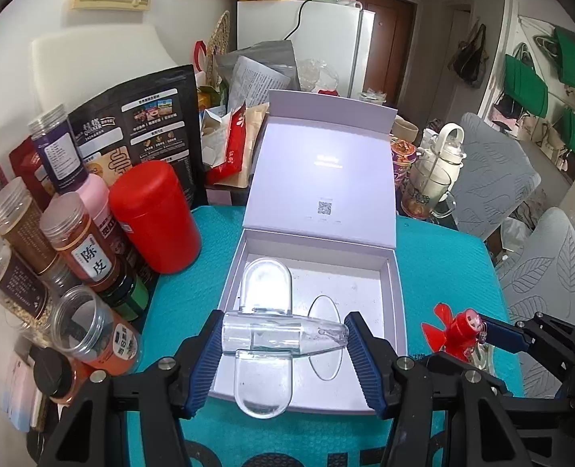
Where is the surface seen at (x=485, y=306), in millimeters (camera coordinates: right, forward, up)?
(363, 326, -125)

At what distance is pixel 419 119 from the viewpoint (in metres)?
2.649

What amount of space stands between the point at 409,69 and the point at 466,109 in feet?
5.993

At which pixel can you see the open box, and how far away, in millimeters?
(395, 296), 301 millimeters

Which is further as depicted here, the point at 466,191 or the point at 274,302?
the point at 466,191

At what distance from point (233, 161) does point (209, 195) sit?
8.9 centimetres

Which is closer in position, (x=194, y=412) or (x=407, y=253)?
(x=194, y=412)

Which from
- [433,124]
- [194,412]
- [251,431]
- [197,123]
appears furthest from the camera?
[433,124]

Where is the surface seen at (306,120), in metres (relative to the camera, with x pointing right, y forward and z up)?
(0.035, 0.412, 0.204)

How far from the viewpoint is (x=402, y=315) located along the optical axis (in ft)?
0.884

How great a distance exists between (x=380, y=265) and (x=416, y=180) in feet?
0.672

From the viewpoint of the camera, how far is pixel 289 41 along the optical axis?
1.358ft

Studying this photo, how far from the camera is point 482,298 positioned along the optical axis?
0.337m

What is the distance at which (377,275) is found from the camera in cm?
36.8

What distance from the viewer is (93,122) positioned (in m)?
0.243

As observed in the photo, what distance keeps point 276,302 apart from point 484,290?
0.453 m

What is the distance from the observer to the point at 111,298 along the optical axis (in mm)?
245

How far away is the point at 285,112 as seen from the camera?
16.00 inches
